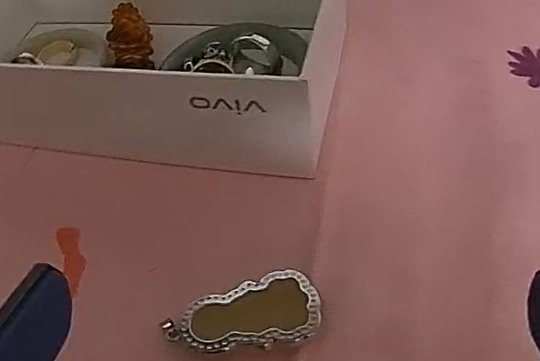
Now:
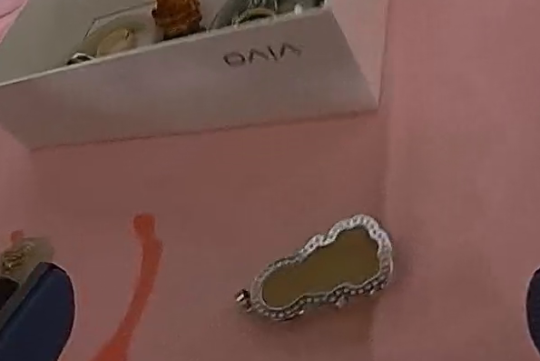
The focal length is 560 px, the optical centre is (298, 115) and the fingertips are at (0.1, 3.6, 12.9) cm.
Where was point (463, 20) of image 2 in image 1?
[403, 116]
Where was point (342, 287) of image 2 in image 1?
[271, 331]
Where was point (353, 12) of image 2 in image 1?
[319, 87]
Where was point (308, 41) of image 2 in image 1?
[274, 103]
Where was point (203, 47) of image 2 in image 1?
[169, 84]
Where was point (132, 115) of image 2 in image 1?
[75, 128]
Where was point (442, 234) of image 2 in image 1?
[367, 299]
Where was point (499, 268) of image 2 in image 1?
[417, 337]
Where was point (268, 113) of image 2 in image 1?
[210, 159]
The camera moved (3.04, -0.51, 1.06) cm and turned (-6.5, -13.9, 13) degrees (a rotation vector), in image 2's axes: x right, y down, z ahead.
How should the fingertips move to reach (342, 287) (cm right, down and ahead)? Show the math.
Match in image 1: (271, 331)
Lens distortion: large, but it mostly cancels out here
With the camera's turn undone = (271, 331) rotated by (6.5, 13.9, -13) degrees = (448, 251)
Shift in x = 448 - 342 = 106 px
Pixels from centre = 448 - 298 = 150 px
Depth = (focal length * move right - pixels from centre * move ahead) / shift = (560 * 3.04 - 150 * 1.06) / 106 = (1702.4 - 159) / 106 = 1543.4 / 106 = 14.6 cm
Right of the camera ~ 1.2 cm
Down from the camera ~ 4.6 cm
Offset = (right, down, depth) - fingertips = (1.2, 4.6, 14.6) - (0.1, 3.6, 12.9) = (1.1, 1.0, 1.7) cm
Between the fingers? maybe
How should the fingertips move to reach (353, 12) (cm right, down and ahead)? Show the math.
Match in image 1: (319, 87)
Lens distortion: small
With the camera's turn undone = (319, 87) rotated by (6.5, 13.9, -13) degrees = (444, 0)
Shift in x = 444 - 353 = 91 px
Pixels from centre = 444 - 298 = 146 px
Depth = (focal length * move right - pixels from centre * move ahead) / shift = (560 * 3.04 - 146 * 1.06) / 91 = (1702.4 - 154.76) / 91 = 1547.64 / 91 = 17.0 cm
Right of the camera = (x - centre x) * depth / focal length = (353 - 298) * 17.0 / 560 = 1.7 cm
Down from the camera = (y - centre y) * depth / focal length = (12 - 115) * 17.0 / 560 = -3.1 cm
Offset = (right, down, depth) - fingertips = (1.7, -3.1, 17.0) - (0.1, 3.6, 12.9) = (1.6, -6.7, 4.1) cm
Between the fingers? no
